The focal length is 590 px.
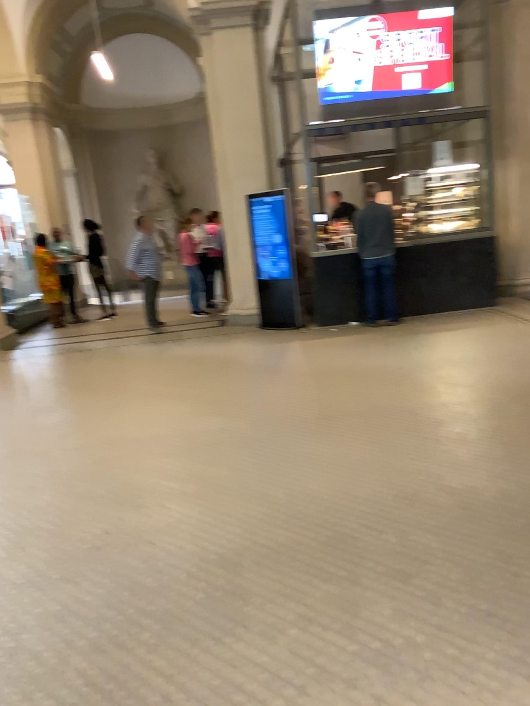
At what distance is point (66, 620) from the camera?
7.59 feet

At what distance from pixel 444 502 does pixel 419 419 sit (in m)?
1.19

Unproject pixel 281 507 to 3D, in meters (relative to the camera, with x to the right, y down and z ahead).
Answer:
(0.08, 0.81, 3.03)

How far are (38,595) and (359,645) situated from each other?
1.37 meters

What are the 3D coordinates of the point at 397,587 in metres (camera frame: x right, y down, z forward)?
(0.52, 0.93, 2.30)

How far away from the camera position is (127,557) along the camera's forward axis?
8.91 ft

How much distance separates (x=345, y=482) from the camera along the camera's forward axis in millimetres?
3234

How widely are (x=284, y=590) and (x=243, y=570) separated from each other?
0.24m

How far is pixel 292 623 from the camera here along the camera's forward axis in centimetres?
216

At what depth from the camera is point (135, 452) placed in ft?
13.1

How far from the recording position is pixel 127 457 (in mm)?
3916

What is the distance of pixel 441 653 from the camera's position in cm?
195

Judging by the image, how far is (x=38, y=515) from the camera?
3242 millimetres

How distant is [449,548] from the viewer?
2.52 m

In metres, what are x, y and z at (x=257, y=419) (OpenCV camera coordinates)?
(-0.07, 0.51, 4.38)

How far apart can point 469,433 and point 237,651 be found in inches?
88.3

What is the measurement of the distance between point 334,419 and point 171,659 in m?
2.40
